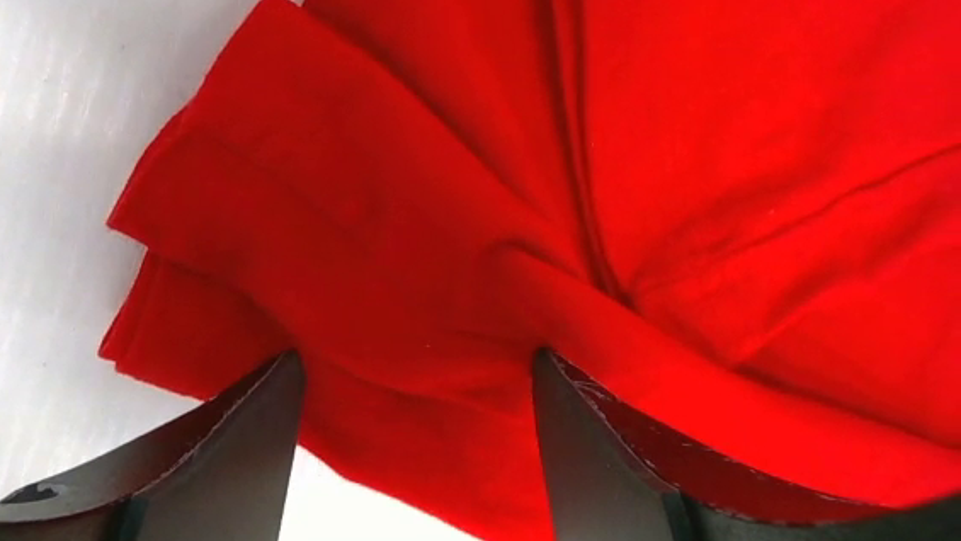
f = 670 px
The red t-shirt @ (434, 211): nearer than 7.6 centimeters to the end effector's fingertips? yes
